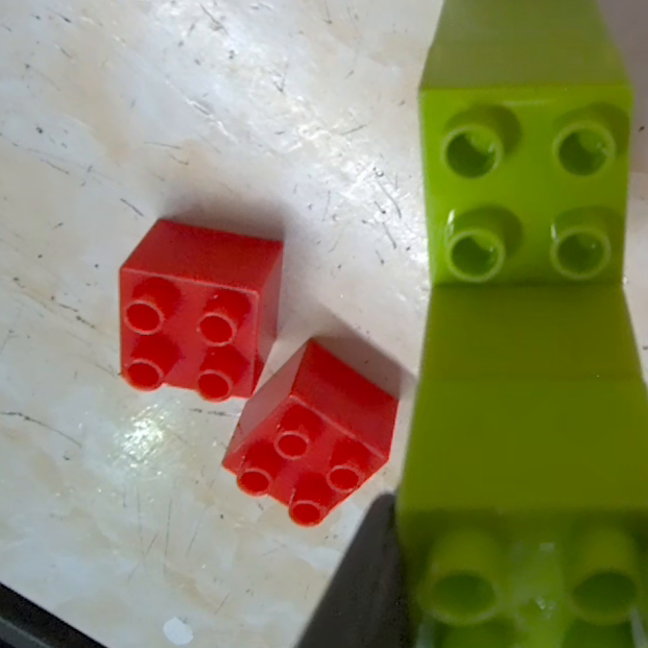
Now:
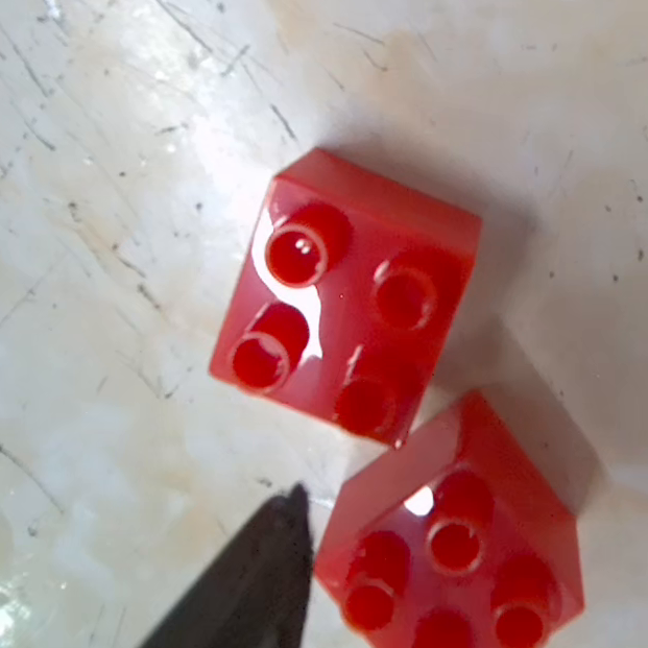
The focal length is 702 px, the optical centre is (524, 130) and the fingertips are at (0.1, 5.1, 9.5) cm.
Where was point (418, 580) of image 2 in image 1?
[284, 462]
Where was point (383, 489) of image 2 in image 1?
[256, 417]
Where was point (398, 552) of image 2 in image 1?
[267, 450]
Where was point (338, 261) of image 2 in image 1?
[172, 311]
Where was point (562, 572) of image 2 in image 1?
[373, 441]
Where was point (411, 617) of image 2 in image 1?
[284, 481]
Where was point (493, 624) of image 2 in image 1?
[329, 478]
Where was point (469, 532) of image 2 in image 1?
[299, 437]
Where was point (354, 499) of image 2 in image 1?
[245, 419]
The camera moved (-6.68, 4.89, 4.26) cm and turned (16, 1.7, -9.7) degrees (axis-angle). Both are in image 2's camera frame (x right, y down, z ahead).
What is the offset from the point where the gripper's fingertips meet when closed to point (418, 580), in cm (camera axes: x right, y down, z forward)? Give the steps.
Same point in image 1: (284, 462)
Lens distortion: small
Without the rotation = (284, 462) rotated by (-16, -1.7, 9.7) degrees = (129, 691)
Shift in x = 129 − 418 = -289 px
Pixels from centre = 129 − 524 = -395 px
Depth = (focal length × move right − pixels from centre × move ahead) ÷ shift = (702 × (-6.68) − (-395) × 4.26) ÷ (-289) = (-4689.36 − (-1682.7)) ÷ (-289) = -3006.66 ÷ (-289) = 10.4 cm
Right of the camera ≈ -1.6 cm
Down from the camera ≈ 6.2 cm
From the fingertips = (right, down, depth) − fingertips = (-1.6, 6.2, 10.4) − (0.1, 5.1, 9.5) = (-1.7, 1.1, 0.9) cm
If I closed now, would that point be between the fingertips? maybe
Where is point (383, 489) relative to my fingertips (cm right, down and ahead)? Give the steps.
Same point in image 1: (256, 417)
Lens distortion: small
Without the rotation = (256, 417) rotated by (-16, -1.7, 9.7) degrees = (113, 623)
Shift in x = 113 − 383 = -270 px
Pixels from centre = 113 − 524 = -411 px
Depth = (focal length × move right − pixels from centre × move ahead) ÷ shift = (702 × (-6.68) − (-411) × 4.26) ÷ (-270) = (-4689.36 − (-1750.86)) ÷ (-270) = -2938.5 ÷ (-270) = 10.9 cm
Right of the camera ≈ -2.2 cm
Down from the camera ≈ 5.2 cm
From the fingertips = (right, down, depth) − fingertips = (-2.2, 5.2, 10.9) − (0.1, 5.1, 9.5) = (-2.3, 0.1, 1.4) cm
If I closed now, would that point be between the fingertips? maybe
